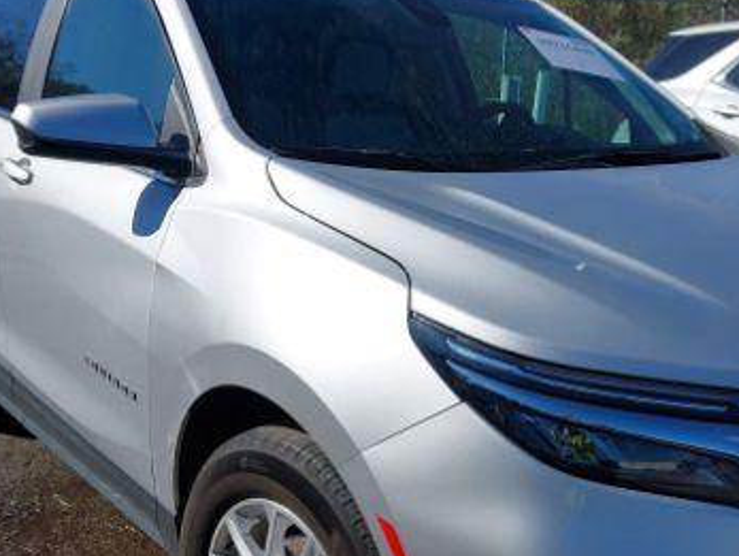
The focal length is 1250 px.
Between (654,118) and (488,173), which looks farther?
(654,118)

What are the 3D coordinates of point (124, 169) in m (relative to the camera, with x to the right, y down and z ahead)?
(-0.59, -0.26, 3.14)

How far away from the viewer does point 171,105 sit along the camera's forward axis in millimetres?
3115

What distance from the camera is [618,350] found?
205 cm

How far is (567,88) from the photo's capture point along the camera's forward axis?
362cm

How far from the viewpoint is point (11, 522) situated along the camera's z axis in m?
4.08

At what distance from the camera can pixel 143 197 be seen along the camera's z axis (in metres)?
3.01

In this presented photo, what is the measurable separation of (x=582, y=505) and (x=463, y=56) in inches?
74.9

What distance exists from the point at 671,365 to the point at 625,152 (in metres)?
1.34

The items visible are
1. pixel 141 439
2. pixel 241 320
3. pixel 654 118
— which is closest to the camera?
pixel 241 320

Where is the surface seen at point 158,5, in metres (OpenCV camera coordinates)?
(-0.54, -0.70, 3.31)

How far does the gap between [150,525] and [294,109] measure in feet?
3.52

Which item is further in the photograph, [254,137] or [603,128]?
[603,128]

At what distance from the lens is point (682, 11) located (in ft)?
46.7

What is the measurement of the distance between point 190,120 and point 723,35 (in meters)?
5.06

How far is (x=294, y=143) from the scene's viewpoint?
9.59ft

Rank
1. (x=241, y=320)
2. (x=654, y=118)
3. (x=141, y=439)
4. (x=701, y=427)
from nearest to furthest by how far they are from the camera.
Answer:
(x=701, y=427) → (x=241, y=320) → (x=141, y=439) → (x=654, y=118)

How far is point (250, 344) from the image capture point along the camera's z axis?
8.12 feet

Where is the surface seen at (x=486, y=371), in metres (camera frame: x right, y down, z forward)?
(0.20, 0.16, 2.07)

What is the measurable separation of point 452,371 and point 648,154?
1397 millimetres

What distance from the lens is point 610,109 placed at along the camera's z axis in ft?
11.7

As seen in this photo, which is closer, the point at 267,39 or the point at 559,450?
the point at 559,450

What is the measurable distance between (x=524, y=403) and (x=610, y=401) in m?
0.14
